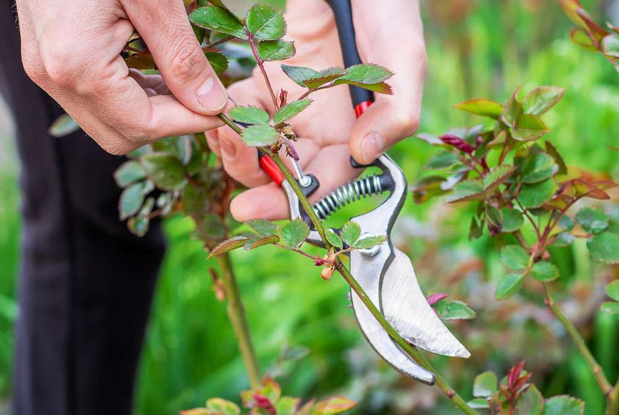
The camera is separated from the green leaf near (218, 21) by 42.2 centimetres.
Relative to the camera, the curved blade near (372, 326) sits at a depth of 45.7 centimetres.
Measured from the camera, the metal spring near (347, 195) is 49.3 centimetres away.
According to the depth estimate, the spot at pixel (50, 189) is 70.9 centimetres from the camera.
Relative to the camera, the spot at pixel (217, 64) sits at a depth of 46.5 centimetres.
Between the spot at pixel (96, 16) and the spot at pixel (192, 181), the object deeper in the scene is the spot at pixel (192, 181).
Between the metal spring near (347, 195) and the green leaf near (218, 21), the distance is 11.6 centimetres.
